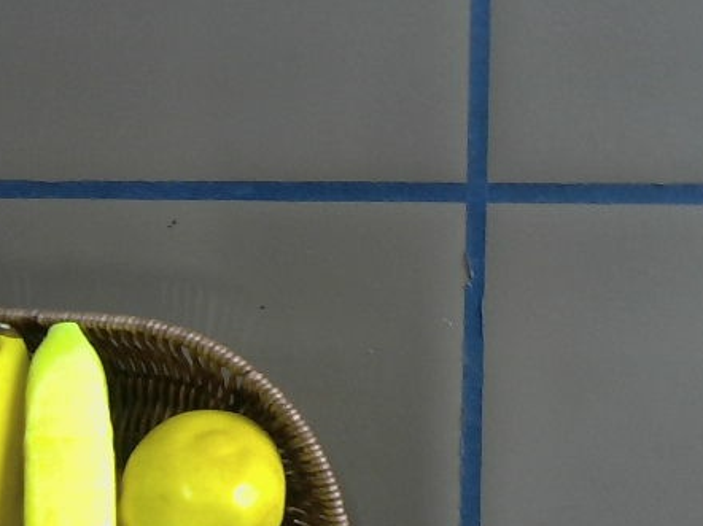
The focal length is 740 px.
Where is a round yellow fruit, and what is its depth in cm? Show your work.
Pixel: (201, 504)
Edge pixels: (121, 496), (283, 496)
Size in pixels = 283 - 121 = 162 px
Physical size: about 6.7 cm
Depth = focal length * physical size / size in pixels = 740 * 6.7 / 162 = 30.6 cm
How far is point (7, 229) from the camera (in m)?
0.397
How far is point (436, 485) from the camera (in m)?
0.369
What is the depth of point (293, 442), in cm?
33.7
